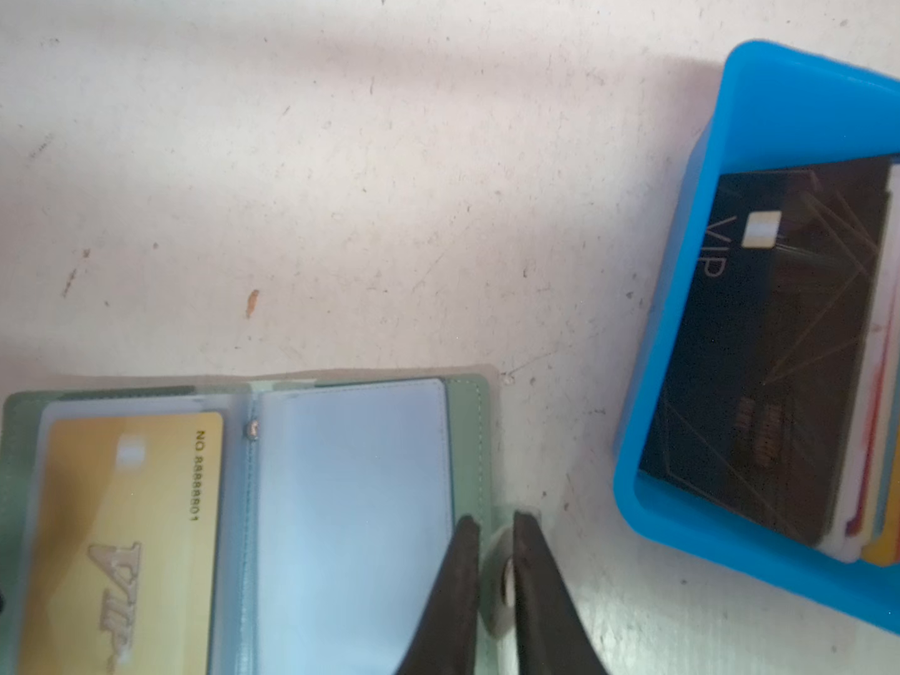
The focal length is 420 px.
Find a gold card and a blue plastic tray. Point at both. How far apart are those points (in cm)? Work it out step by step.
Gold card: pixel (118, 606), depth: about 12.3 cm
Blue plastic tray: pixel (804, 108), depth: about 12.6 cm
Offset in the image plane: about 24.7 cm
Depth offset = 12.6 - 12.3 = 0.3 cm
Total distance = sqrt(offset in the image plane^2 + depth offset^2) = sqrt(24.7^2 + 0.3^2) = 24.7 cm
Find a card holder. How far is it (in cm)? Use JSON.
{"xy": [301, 429], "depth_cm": 13.4}
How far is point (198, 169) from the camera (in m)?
0.160
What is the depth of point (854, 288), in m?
0.105
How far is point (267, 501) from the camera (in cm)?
13.1
